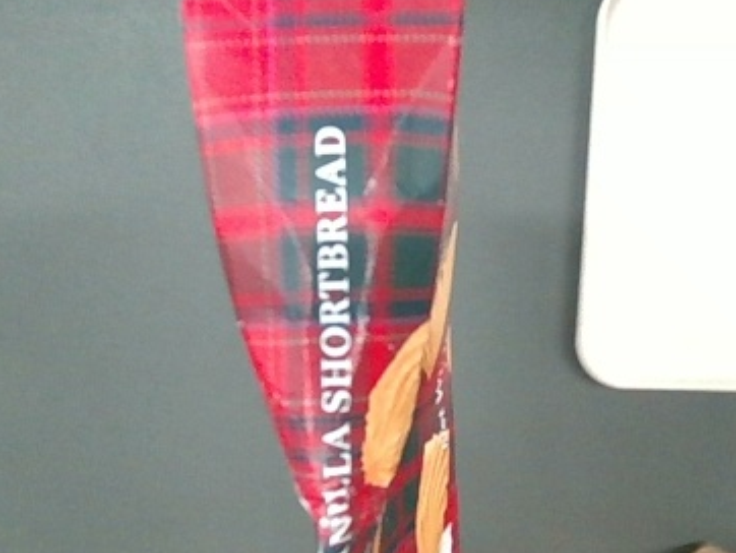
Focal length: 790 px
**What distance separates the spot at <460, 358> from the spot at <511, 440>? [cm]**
7.0 cm

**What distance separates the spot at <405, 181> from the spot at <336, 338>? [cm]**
2.5 cm

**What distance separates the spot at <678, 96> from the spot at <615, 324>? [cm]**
14.9 cm

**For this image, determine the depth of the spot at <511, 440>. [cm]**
54.8 cm

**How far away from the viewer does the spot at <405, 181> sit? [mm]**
115 mm

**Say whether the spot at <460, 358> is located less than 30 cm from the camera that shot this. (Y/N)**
N

